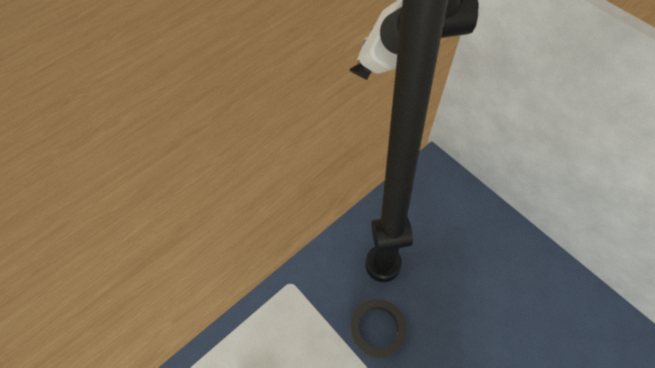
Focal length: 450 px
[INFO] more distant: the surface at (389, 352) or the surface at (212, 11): the surface at (212, 11)
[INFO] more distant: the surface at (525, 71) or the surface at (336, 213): the surface at (336, 213)
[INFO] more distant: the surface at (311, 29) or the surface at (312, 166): the surface at (311, 29)
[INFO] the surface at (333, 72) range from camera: 2.42 m
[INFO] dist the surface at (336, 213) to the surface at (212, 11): 1.53 m
